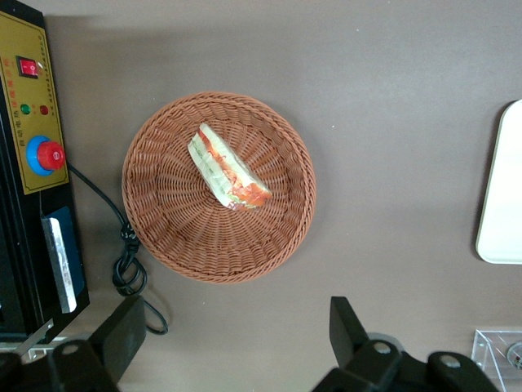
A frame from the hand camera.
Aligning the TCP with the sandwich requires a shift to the left.
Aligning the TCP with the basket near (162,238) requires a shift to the left.
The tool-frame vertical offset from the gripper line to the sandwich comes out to five centimetres up.
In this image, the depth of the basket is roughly fifty-two centimetres.
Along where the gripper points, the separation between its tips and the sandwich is twenty-six centimetres.
